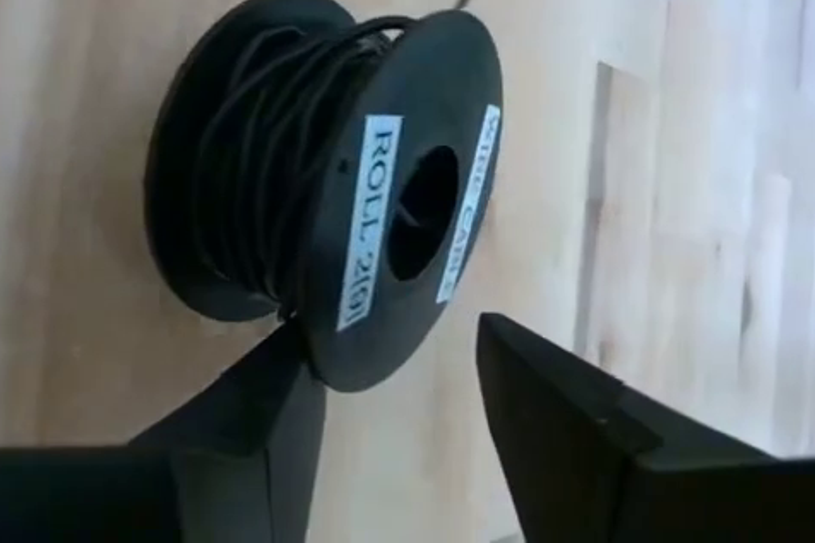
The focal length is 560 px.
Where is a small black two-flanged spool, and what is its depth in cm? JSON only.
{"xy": [273, 184], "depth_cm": 8.9}
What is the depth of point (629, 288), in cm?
21.1
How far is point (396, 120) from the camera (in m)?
0.08
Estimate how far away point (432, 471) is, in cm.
15.9
